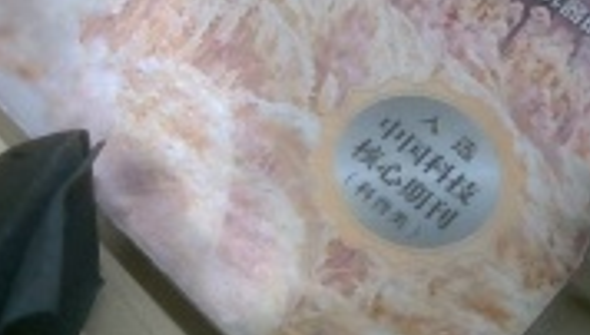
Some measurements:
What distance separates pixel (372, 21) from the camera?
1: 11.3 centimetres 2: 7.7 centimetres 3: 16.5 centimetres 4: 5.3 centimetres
1
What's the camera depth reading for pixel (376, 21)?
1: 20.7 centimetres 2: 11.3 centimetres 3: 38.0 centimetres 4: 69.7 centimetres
2
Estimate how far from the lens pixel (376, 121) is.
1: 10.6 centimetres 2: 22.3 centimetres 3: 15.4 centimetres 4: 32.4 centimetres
1
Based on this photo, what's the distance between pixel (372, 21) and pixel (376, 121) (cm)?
1.7 centimetres
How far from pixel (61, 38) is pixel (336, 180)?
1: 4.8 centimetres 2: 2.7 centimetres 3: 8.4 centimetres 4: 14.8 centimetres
1
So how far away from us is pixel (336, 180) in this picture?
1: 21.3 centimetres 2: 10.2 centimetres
2
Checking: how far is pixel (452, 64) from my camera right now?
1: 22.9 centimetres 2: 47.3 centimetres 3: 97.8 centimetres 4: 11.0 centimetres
4
